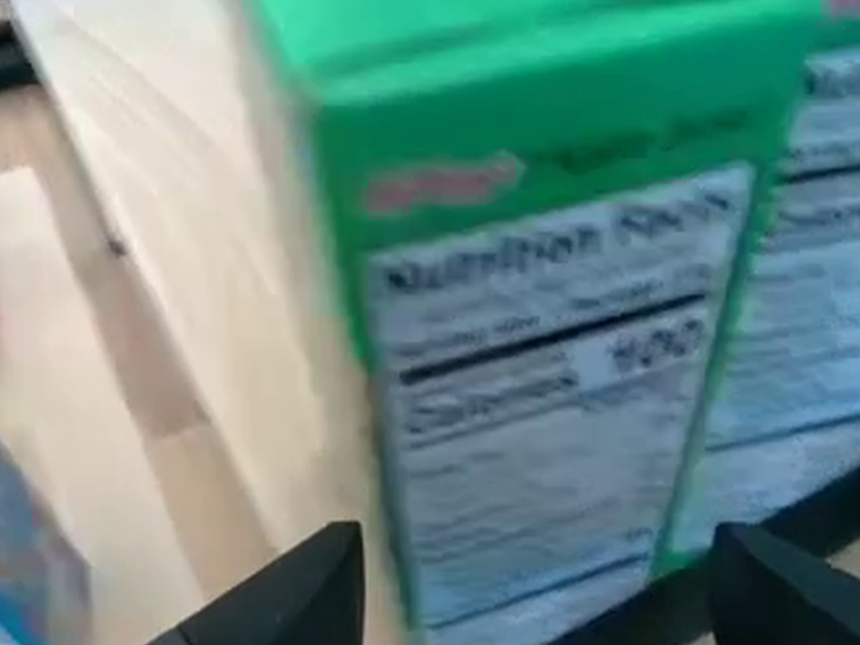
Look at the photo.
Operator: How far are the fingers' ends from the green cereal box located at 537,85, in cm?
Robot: approximately 6.1 centimeters
